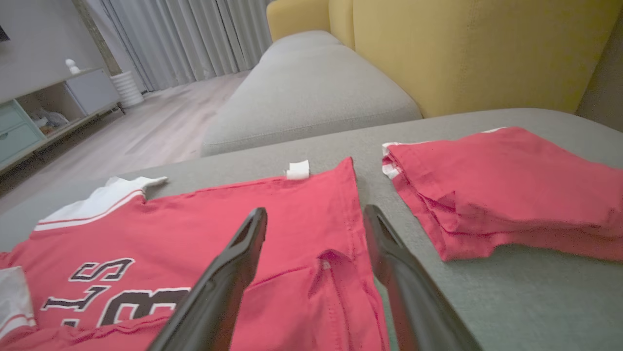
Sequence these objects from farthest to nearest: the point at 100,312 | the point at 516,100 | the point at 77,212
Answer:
the point at 516,100, the point at 77,212, the point at 100,312

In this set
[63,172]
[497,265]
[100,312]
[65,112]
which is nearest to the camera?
[497,265]

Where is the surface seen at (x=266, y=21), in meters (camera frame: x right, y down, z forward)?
(-0.584, -2.224, 3.030)

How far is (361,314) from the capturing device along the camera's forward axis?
0.144 m

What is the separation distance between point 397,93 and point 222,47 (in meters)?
3.418

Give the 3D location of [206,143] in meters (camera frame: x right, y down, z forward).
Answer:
(-0.256, -0.126, 0.581)

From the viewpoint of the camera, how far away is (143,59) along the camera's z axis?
3183 mm

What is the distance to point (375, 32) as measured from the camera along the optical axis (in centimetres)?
91.1

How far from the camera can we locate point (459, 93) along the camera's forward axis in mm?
481

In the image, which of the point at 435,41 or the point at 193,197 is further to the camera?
the point at 435,41

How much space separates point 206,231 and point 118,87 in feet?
11.109

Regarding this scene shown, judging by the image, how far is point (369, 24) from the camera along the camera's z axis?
0.988 m

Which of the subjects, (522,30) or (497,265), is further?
(522,30)

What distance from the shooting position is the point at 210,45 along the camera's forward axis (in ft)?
10.339

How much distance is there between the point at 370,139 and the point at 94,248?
364 mm

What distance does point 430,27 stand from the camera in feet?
1.635

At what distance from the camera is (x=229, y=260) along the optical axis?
0.078 metres

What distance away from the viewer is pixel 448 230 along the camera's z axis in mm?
172

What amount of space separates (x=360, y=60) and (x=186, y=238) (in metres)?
0.908

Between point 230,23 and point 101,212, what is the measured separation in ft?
11.780

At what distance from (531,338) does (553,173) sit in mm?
123

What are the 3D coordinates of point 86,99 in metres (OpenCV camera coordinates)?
(-2.049, -0.863, 2.091)

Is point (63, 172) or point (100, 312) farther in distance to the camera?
point (63, 172)
